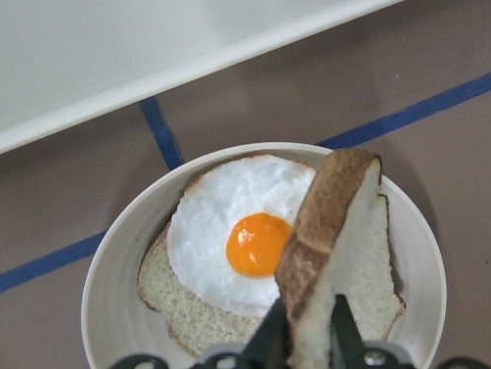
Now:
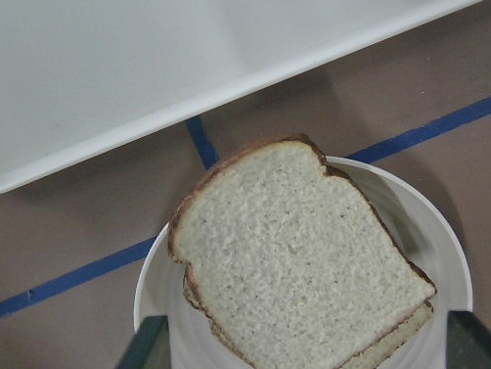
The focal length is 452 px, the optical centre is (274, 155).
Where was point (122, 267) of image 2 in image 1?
[69, 265]
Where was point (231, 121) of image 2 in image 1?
[191, 104]
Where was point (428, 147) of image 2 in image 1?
[403, 134]
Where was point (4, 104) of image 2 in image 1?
out of view
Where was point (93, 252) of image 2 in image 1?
[35, 248]
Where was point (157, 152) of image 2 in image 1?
[108, 136]
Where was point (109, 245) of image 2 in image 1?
[53, 240]
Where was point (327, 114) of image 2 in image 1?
[296, 97]
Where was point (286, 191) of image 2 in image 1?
moved
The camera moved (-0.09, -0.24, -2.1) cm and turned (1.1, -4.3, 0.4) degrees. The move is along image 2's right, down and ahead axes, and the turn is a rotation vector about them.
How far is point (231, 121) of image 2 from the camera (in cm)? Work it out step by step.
In image 1: (191, 104)
Lens distortion: small
Without the rotation = (191, 104) rotated by (-1.1, 4.3, -0.4) degrees = (225, 114)
Disparity in y = 114 − 121 = -7 px, too small to triangulate
Depth ≈ 26.4 cm
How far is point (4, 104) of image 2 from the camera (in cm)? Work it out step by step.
In image 1: out of view, so can't triangulate
Depth ≈ 25.3 cm
